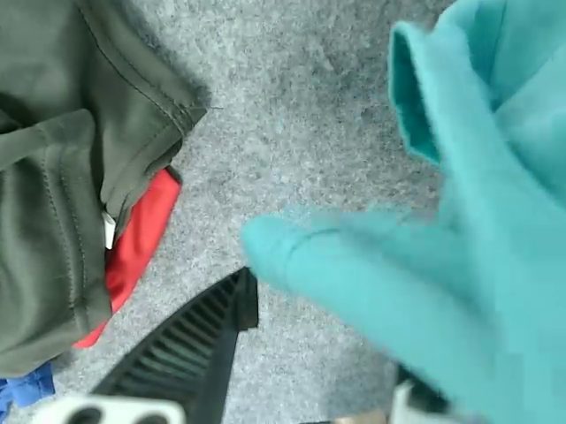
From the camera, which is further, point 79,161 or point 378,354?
point 378,354

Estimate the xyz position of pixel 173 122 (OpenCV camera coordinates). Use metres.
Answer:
(-0.040, -0.034, 0.158)

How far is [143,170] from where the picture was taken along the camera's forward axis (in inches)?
6.15

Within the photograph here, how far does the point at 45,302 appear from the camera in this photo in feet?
0.471

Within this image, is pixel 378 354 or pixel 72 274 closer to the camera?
pixel 72 274

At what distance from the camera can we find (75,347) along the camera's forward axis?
20.8cm

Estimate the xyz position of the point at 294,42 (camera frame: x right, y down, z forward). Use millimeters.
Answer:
(8, -70, 170)

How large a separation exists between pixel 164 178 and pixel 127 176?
0.027 metres

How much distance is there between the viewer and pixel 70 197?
0.144 metres

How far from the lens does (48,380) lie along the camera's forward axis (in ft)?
0.662

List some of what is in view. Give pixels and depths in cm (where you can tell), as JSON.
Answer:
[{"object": "dark olive shirt", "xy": [63, 177], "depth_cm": 14.2}, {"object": "teal shirt", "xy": [460, 230]}]

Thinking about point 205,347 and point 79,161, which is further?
point 79,161

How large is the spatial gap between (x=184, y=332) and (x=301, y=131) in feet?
0.373

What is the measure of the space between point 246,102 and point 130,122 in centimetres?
5.1

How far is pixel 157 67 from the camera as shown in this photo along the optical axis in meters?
0.158

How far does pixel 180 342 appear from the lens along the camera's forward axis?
9.5 cm

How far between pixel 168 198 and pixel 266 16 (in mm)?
88

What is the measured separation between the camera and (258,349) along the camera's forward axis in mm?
214
